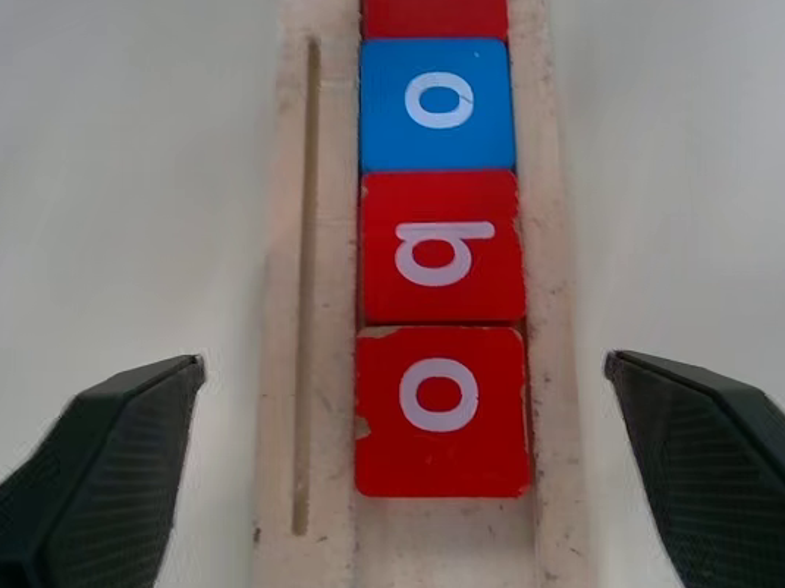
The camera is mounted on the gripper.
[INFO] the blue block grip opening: 3.0 cm
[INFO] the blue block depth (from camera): 11.5 cm
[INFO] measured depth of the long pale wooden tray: 10.5 cm
